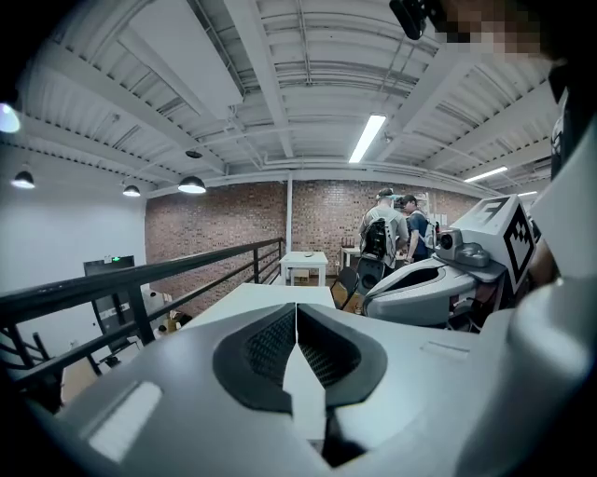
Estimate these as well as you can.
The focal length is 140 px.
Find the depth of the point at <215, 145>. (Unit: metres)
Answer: 2.255 metres
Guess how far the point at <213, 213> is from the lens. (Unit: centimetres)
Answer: 320.0 centimetres
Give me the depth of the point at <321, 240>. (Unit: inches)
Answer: 118.0 inches
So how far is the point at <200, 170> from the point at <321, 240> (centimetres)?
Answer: 367.7 centimetres
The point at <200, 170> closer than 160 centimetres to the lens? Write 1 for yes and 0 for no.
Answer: 0
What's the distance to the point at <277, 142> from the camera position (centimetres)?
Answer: 231.2 centimetres
